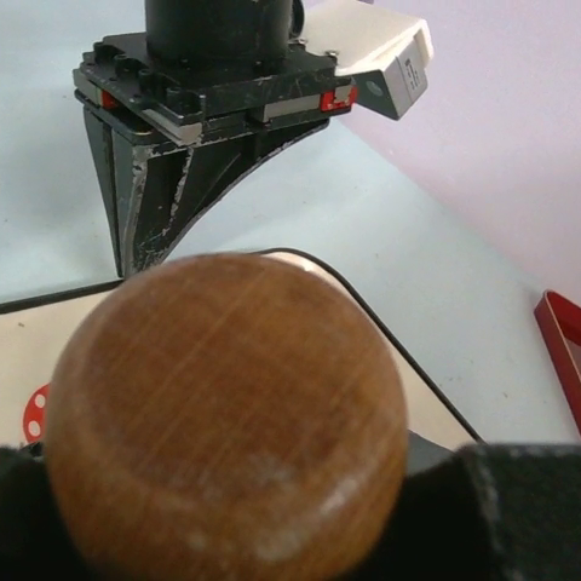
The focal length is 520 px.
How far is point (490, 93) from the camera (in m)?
0.534
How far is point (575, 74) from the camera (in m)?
0.492
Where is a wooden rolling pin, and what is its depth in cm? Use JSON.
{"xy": [228, 430], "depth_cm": 5.7}
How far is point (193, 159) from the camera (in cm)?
21.9
